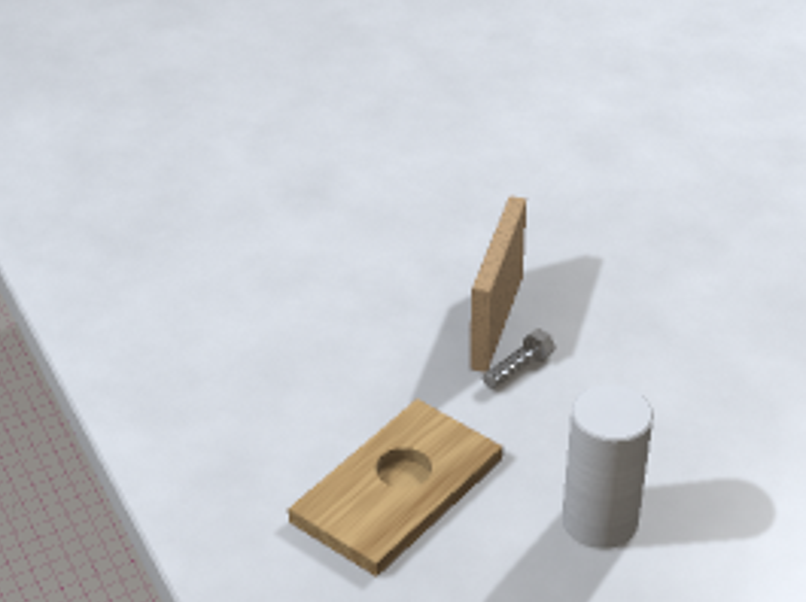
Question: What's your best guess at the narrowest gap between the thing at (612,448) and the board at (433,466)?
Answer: About 4.5 centimetres

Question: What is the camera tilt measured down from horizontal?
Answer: About 40°

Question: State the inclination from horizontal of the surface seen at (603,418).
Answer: About 1°

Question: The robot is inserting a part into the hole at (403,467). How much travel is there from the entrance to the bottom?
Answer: About 1.0 centimetres

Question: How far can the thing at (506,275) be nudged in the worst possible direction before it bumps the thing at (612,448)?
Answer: About 10.2 centimetres

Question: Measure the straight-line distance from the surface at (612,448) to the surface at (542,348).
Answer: About 15.1 centimetres

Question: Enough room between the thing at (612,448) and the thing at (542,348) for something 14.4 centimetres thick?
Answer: No

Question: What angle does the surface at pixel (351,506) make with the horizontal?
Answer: About 0°

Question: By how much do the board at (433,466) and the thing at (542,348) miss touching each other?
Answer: About 3.6 centimetres

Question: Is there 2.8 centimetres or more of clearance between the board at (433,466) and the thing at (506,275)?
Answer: Yes

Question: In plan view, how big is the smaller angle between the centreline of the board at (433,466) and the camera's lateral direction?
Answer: About 51°

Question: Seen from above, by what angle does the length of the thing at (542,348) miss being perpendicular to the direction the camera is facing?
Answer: About 45°

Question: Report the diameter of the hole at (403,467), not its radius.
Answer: About 2.9 centimetres

